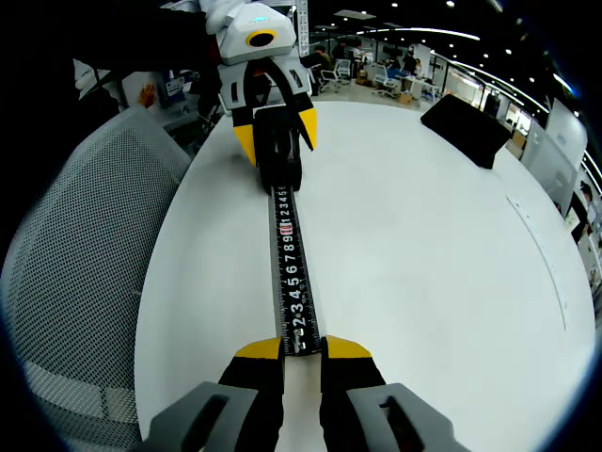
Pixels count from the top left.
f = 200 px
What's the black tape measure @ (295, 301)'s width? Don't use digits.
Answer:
Two centimetres.
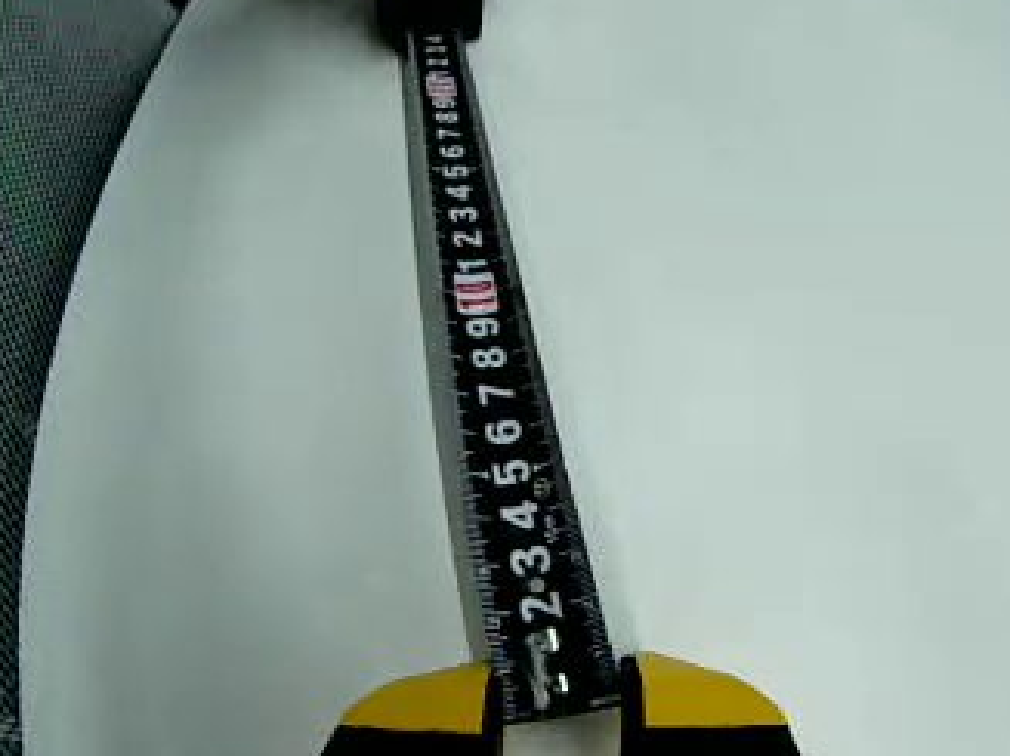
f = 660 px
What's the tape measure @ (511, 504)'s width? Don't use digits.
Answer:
Three centimetres.
